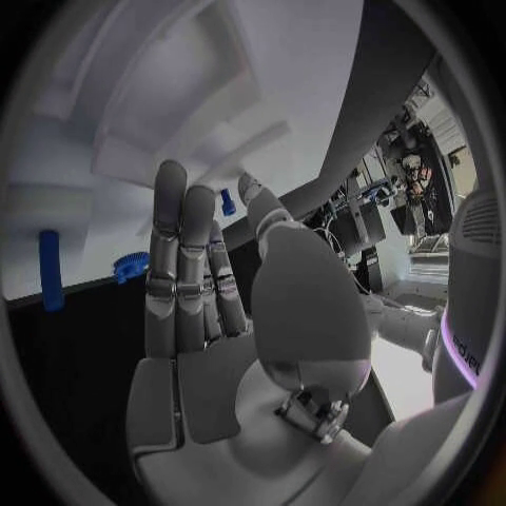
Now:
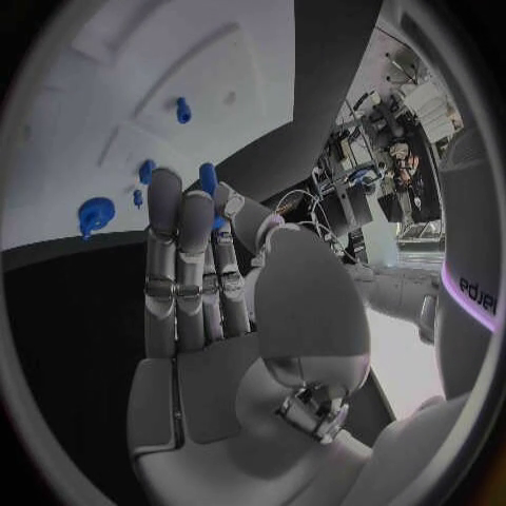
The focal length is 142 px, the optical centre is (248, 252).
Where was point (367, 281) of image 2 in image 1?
[377, 313]
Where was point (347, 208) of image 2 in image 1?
[360, 225]
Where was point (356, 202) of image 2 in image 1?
[370, 220]
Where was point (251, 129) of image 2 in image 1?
[281, 188]
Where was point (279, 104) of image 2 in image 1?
[309, 168]
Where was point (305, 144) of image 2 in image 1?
[325, 186]
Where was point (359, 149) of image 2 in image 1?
[372, 161]
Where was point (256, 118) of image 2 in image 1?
[287, 181]
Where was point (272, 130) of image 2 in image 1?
[299, 185]
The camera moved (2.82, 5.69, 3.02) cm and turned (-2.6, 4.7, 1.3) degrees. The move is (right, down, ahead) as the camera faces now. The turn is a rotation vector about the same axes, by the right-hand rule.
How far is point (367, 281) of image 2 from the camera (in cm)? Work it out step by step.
In image 1: (377, 313)
Lens distortion: too large to triangulate
Depth ≈ 32.0 cm
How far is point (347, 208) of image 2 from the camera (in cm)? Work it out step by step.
In image 1: (360, 225)
Lens distortion: too large to triangulate
Depth ≈ 101.0 cm
